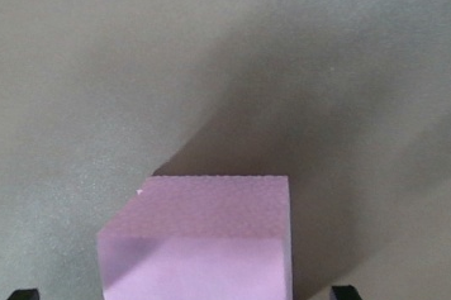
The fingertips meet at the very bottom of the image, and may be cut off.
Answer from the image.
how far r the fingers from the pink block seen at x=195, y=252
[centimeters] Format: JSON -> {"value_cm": 2.3}
